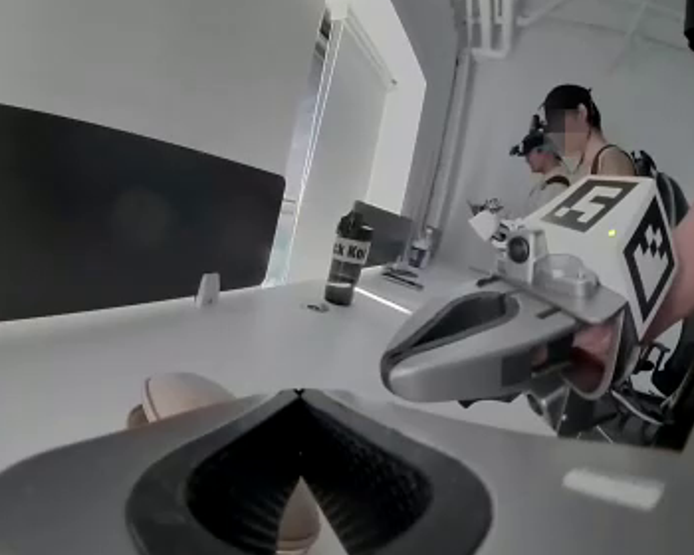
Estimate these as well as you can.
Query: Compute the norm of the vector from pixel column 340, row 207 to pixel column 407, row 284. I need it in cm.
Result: The distance of pixel column 340, row 207 from pixel column 407, row 284 is about 50.4cm.
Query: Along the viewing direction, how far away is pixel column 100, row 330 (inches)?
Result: From where the picture was taken, pixel column 100, row 330 is about 12.1in away.
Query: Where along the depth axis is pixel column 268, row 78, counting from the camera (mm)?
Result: Along the camera's viewing axis, pixel column 268, row 78 is 694mm out.
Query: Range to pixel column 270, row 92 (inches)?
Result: Relative to the camera, pixel column 270, row 92 sits at a depth of 28.3in.
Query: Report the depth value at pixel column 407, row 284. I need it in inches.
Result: Looking through the camera, pixel column 407, row 284 is about 45.1in away.
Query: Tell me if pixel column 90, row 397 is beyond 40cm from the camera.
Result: Nope
